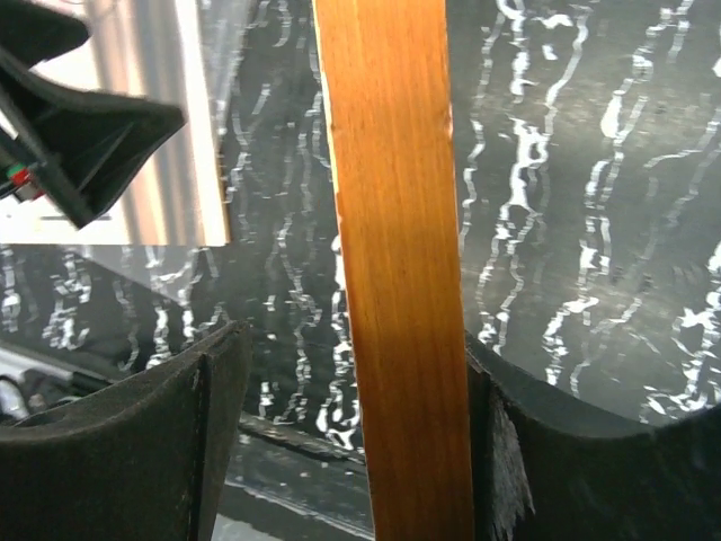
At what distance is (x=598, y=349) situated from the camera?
15.09 inches

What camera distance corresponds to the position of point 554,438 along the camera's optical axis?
6.0 cm

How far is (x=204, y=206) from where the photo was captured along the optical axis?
46.0 centimetres

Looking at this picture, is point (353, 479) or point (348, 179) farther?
point (353, 479)

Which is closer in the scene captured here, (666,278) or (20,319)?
(666,278)

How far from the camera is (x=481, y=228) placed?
1.276ft

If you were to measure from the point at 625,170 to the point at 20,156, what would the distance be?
14.34 inches

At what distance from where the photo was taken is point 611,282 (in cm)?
36.8

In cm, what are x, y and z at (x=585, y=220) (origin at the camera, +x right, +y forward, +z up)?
(16.8, 36.3, 3.7)

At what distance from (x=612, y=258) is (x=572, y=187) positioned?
0.061 meters

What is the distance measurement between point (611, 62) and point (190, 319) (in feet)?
1.425

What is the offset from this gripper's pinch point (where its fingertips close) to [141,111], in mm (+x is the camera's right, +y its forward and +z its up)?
(-103, 96, 99)

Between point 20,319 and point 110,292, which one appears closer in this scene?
point 110,292

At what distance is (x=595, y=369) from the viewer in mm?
388

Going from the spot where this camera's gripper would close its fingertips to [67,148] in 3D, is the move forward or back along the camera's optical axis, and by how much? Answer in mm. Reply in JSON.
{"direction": "forward", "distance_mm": 75}

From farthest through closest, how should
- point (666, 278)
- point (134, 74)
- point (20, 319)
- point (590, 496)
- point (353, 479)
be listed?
point (20, 319), point (353, 479), point (134, 74), point (666, 278), point (590, 496)

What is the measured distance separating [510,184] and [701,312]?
168mm

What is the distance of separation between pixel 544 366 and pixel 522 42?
0.825 feet

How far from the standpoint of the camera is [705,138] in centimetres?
32.6

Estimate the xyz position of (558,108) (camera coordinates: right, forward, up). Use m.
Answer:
(0.143, 0.350, 0.116)

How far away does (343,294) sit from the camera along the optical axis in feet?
1.454

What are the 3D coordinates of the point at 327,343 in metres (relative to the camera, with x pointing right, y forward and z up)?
(-0.031, 0.461, -0.069)

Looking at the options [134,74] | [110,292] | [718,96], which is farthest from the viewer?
[110,292]

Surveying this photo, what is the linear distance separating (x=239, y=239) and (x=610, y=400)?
352 mm

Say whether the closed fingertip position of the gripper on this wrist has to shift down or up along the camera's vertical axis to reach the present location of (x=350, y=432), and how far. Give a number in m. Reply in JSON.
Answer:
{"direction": "down", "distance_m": 0.140}

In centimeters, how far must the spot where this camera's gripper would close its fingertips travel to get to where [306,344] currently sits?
32.7

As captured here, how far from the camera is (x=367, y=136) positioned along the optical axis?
7.9 centimetres
